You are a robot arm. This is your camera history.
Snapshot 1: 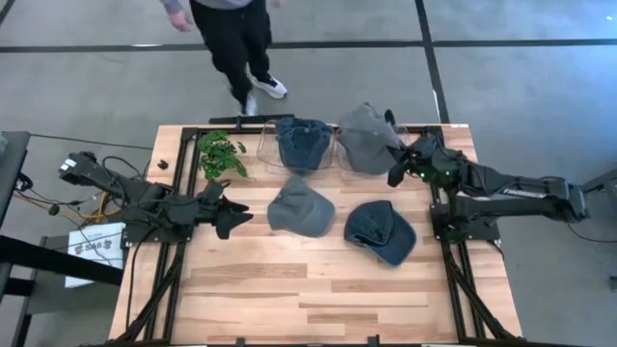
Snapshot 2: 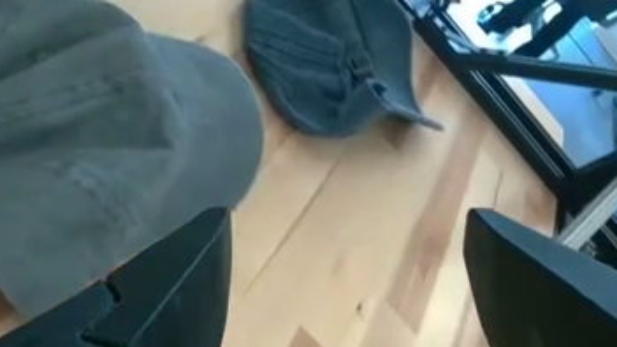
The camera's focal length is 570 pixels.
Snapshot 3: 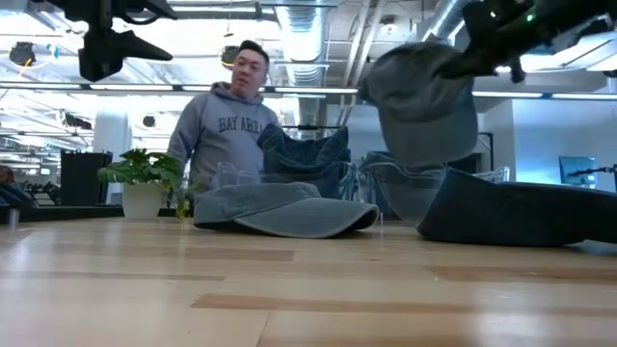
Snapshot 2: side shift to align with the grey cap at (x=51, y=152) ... left 13.2 cm
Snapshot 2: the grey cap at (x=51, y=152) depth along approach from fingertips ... 16.0 cm
